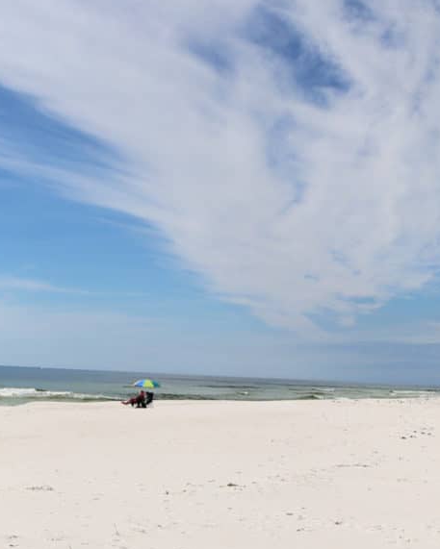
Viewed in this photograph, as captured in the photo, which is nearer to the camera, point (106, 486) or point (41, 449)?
point (106, 486)

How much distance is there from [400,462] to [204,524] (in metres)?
7.72

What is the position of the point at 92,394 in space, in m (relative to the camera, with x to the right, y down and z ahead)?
(-12.44, 11.91, 66.13)

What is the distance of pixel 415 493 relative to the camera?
1212 cm

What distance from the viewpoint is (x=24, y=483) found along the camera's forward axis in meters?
13.6

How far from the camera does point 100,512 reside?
10.7m

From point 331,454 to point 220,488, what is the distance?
19.3 ft

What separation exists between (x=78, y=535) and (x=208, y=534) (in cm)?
177

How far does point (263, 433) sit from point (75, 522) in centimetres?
1377

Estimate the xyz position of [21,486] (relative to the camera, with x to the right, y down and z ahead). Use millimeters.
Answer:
(-3820, 4127, 13081)

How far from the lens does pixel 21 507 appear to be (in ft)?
36.3

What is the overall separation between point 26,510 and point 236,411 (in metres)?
24.6

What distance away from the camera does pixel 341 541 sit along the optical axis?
8.90 metres

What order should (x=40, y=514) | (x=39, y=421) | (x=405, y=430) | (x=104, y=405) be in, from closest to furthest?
(x=40, y=514) → (x=405, y=430) → (x=39, y=421) → (x=104, y=405)

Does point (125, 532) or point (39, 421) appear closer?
point (125, 532)

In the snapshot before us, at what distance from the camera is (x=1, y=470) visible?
15425mm

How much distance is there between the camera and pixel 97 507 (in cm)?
1112

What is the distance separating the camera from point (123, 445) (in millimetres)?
20333

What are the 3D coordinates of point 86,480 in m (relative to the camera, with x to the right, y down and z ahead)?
(-2.77, 4.30, 14.01)

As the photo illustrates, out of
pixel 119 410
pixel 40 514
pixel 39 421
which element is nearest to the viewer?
pixel 40 514

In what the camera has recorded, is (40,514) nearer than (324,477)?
Yes

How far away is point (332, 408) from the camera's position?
36.2m

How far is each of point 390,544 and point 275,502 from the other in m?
3.06
